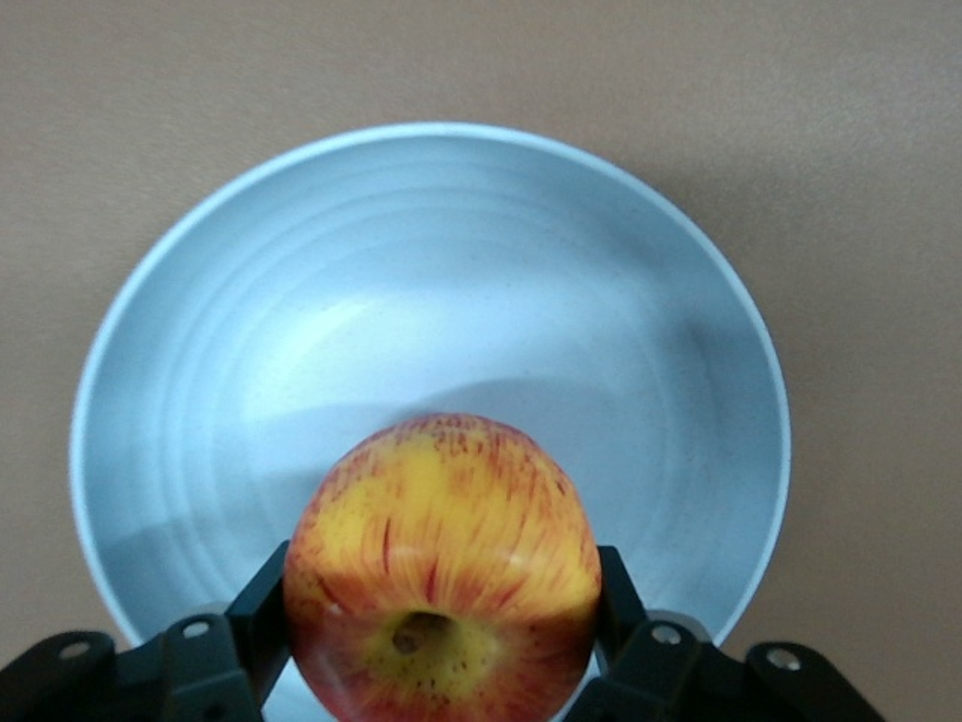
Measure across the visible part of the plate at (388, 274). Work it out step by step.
True size ≈ 18.5 cm
Edges: (80, 384), (782, 382)
Size in pixels = √((782 - 80)² + (384 - 382)²) = 702 px
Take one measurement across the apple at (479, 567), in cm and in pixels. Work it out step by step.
True size ≈ 6.6 cm
Edges: (284, 567), (598, 567)
Size in pixels = 598 - 284 = 314 px
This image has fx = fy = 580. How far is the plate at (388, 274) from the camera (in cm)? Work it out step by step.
Depth = focal length × true size / size in pixels = 580 × 18.5 / 702 = 15.3 cm
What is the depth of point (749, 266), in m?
0.18
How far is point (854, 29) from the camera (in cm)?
16.4
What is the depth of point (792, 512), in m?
0.20
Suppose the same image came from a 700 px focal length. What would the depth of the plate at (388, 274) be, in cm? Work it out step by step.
Depth = focal length × true size / size in pixels = 700 × 18.5 / 702 = 18.4 cm
